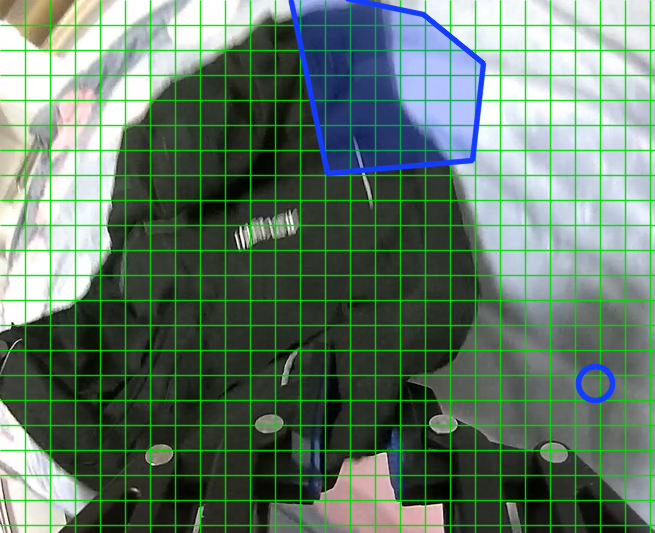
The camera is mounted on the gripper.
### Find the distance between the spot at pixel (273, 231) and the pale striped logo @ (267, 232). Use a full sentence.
The segment joining the spot at pixel (273, 231) and the pale striped logo @ (267, 232) has a length of 0.7 centimeters.

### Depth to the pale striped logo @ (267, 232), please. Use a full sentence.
The photo places the pale striped logo @ (267, 232) at a depth of 34.2 centimeters.

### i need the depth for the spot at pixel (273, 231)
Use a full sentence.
The camera sees the spot at pixel (273, 231) at a depth of 33.9 centimeters.

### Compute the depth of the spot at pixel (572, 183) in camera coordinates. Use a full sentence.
From where the picture was taken, the spot at pixel (572, 183) is about 21.7 centimeters away.

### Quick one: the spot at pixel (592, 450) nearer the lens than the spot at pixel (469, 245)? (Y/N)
Y

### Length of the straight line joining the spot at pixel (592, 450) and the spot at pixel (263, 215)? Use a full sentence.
Measured in 3D, the distance from the spot at pixel (592, 450) to the spot at pixel (263, 215) is 34.3 centimeters.

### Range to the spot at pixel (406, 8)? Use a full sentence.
The estimated depth of the spot at pixel (406, 8) from the camera is 39.0 centimeters.

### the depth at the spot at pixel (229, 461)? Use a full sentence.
The depth at the spot at pixel (229, 461) is 6.5 centimeters.

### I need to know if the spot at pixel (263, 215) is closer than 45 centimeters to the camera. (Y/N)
Y

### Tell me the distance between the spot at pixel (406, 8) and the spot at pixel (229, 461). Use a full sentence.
The estimated distance from the spot at pixel (229, 461) to the spot at pixel (406, 8) is 51.6 centimeters.

